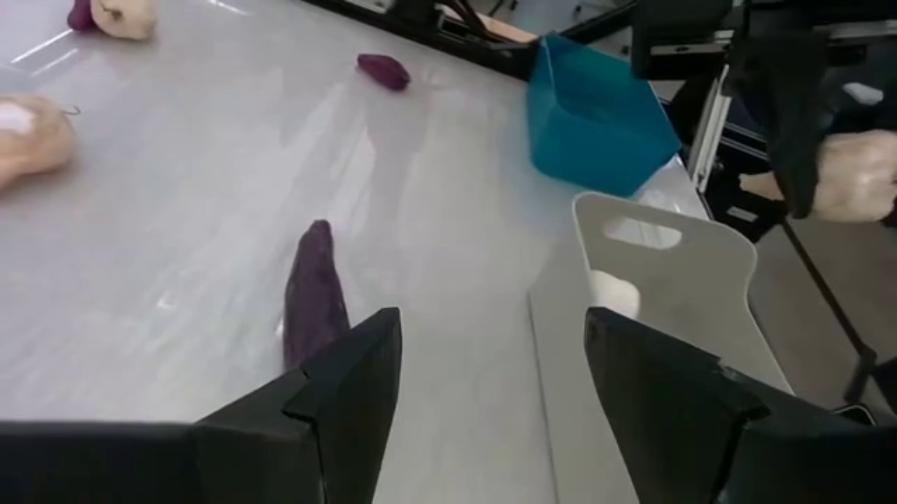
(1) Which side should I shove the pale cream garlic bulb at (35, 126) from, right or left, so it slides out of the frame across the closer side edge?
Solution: Right
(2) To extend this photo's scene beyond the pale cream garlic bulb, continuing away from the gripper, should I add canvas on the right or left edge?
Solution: Left
